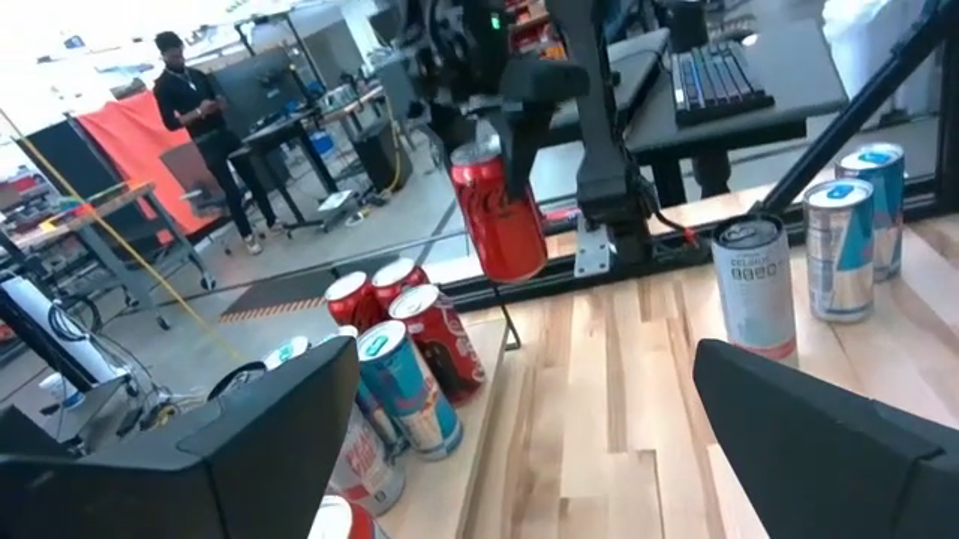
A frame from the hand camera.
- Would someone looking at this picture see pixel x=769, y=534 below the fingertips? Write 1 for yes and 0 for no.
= 1
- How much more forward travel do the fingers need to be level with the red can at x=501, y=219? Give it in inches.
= 12.1
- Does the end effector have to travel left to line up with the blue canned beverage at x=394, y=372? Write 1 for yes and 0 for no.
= 1
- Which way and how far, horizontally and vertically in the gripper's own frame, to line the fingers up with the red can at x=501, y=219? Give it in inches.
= right by 0.1 / down by 1.7
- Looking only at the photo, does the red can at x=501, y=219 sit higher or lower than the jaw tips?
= higher
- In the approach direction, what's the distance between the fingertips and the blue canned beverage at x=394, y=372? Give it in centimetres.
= 26.6
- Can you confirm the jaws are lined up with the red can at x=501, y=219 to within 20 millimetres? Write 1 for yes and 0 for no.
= 0
